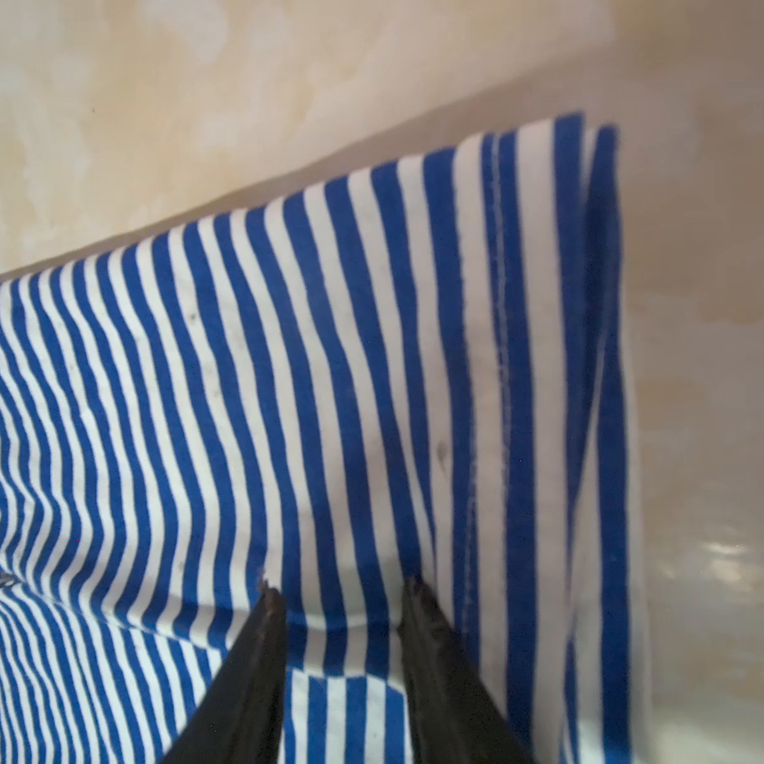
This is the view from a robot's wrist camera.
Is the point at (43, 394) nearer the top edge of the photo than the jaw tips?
Yes.
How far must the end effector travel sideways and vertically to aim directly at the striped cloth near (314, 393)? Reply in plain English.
0.8cm left and 4.3cm up to line up with the striped cloth.
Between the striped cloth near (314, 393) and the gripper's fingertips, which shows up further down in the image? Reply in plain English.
In the image, the gripper's fingertips appear further down.
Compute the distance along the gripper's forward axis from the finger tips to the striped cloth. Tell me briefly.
Estimated 1.8cm.
